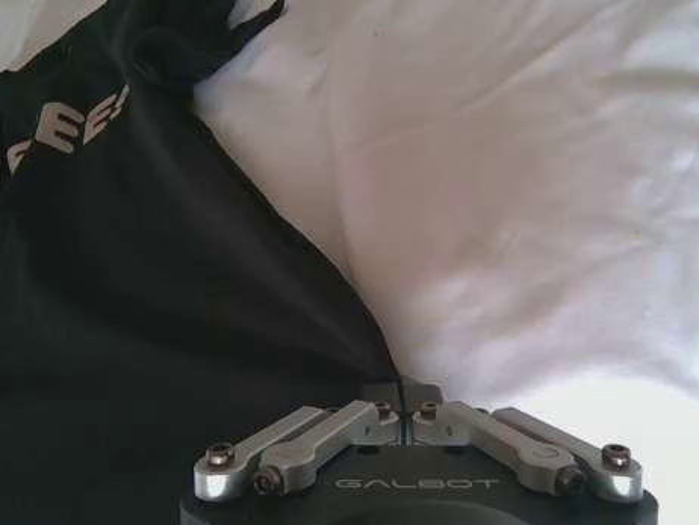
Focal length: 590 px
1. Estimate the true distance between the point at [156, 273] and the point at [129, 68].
Best guess: 192mm.
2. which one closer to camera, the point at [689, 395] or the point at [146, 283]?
The point at [689, 395], I think.
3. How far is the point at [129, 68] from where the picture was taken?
Looks like 453mm.
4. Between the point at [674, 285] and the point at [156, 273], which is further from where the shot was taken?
Looks like the point at [156, 273].
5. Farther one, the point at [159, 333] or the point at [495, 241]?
It would be the point at [159, 333].
